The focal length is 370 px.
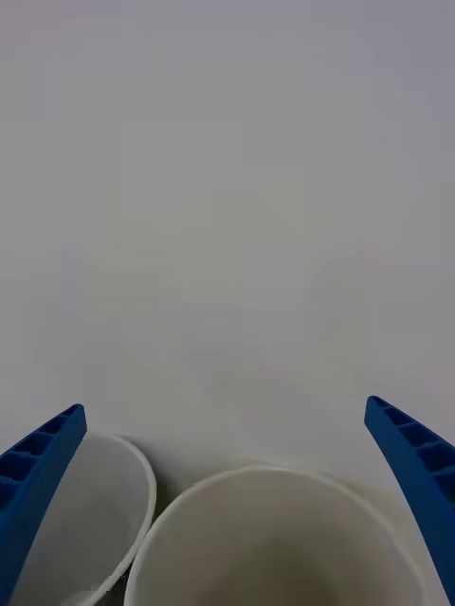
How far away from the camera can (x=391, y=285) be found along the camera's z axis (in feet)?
0.862

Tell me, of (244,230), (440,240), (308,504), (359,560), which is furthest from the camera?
(308,504)

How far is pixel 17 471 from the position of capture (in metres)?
0.105

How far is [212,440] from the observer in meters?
0.367

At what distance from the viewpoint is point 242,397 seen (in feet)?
1.101

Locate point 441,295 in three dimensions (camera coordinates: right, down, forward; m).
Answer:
(0.150, -0.007, 0.254)

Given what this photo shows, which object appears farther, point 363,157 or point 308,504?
point 308,504

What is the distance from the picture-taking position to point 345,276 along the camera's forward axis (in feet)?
0.888

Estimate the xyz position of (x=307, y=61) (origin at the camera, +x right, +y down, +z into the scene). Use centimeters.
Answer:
(5.4, -15.8, 23.8)

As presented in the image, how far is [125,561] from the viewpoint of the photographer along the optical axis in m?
0.276

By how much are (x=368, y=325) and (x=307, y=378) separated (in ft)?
0.220

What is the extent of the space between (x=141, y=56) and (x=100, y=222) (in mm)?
131

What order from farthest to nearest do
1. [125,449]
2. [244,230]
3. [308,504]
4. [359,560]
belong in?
1. [125,449]
2. [308,504]
3. [359,560]
4. [244,230]

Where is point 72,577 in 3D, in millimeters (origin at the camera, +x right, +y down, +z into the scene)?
(-160, 287, 389)

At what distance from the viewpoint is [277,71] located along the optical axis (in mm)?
245

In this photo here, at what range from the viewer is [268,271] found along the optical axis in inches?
11.31

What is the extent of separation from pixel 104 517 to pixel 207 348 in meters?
0.246

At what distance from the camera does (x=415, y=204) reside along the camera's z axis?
0.794 ft

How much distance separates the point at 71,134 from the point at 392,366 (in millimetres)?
317

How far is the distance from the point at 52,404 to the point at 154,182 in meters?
0.284

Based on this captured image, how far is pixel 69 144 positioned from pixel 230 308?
0.192 metres

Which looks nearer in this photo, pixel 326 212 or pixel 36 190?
pixel 326 212

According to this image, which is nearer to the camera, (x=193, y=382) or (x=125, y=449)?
(x=193, y=382)
